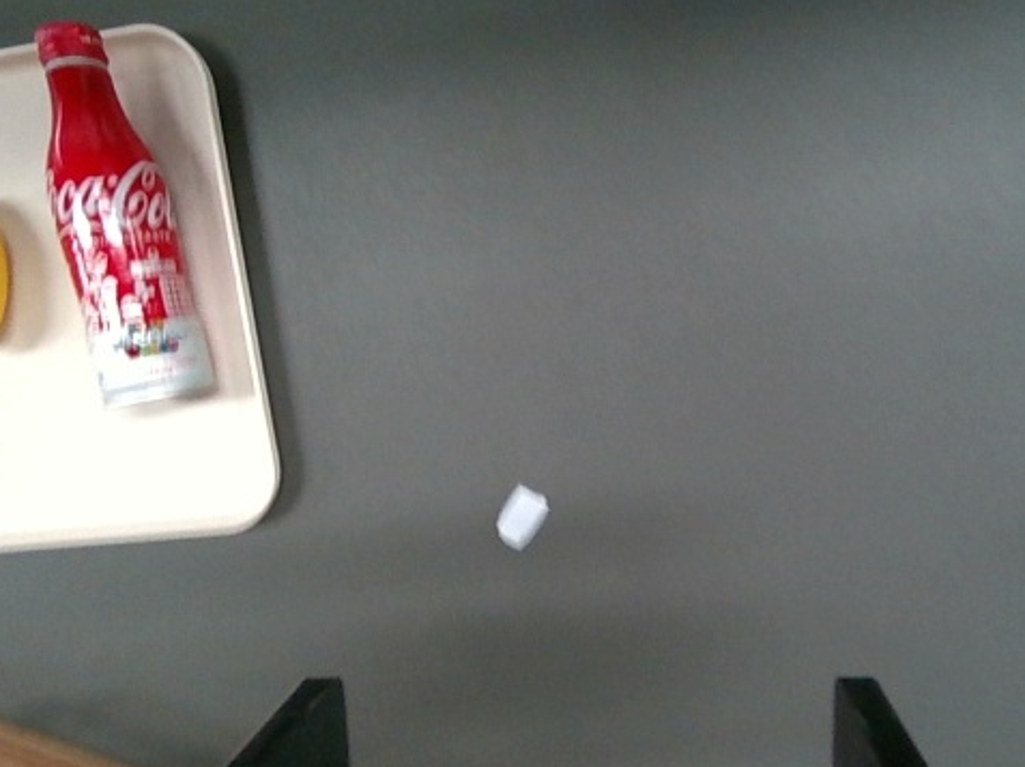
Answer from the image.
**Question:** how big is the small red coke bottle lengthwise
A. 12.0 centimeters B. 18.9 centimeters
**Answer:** B. 18.9 centimeters

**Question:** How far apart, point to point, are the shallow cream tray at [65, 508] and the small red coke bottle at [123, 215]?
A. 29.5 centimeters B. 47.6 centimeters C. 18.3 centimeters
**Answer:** C. 18.3 centimeters

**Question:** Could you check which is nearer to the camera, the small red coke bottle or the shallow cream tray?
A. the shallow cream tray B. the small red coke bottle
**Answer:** B. the small red coke bottle

